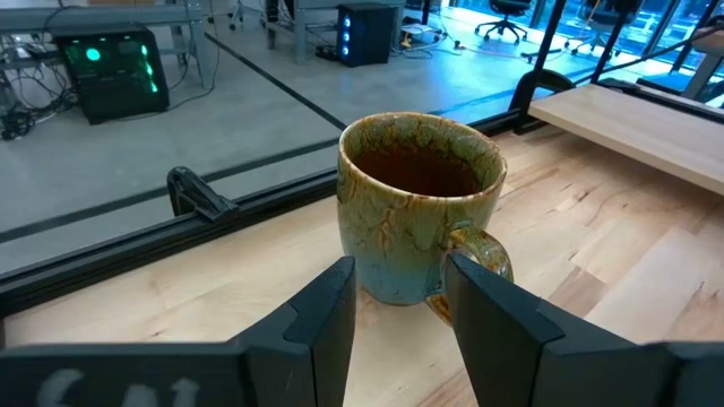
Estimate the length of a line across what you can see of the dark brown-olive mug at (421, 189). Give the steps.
True size ≈ 12.9 cm
Endpoints: (417, 113), (428, 306)
Apparent size = √((428 - 417)² + (306 - 113)²) = 193 px
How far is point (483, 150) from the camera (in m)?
0.233
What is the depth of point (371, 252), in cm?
21.3
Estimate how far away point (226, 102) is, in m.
2.455
